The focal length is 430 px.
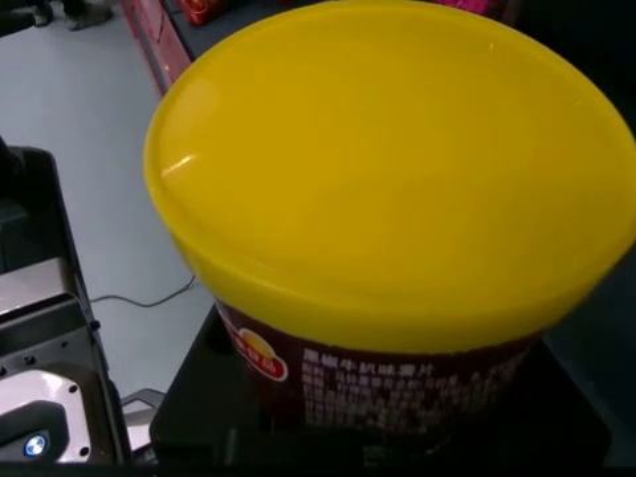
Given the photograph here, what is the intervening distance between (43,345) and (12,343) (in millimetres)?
27

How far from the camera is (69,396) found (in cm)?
39.6

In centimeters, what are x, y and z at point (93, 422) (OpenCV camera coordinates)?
(-20.0, 16.3, 38.7)

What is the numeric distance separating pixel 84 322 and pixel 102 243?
1.136 meters

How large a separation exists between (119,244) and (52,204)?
3.294 feet

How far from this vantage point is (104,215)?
5.075 feet

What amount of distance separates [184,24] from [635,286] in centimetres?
53.6

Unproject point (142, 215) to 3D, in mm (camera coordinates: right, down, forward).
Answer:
(-614, -81, 1527)

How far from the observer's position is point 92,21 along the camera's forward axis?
2.303 metres

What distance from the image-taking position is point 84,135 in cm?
179.6

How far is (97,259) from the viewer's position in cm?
144.3

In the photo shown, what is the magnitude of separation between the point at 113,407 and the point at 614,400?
1.331 feet

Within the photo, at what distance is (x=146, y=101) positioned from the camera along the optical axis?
187.2cm

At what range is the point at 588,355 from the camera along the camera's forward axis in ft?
0.890

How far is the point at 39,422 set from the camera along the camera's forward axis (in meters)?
0.393

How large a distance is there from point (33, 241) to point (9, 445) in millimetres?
211

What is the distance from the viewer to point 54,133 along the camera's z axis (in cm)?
183.2

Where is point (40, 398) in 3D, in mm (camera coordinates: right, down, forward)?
(-254, 146, 397)
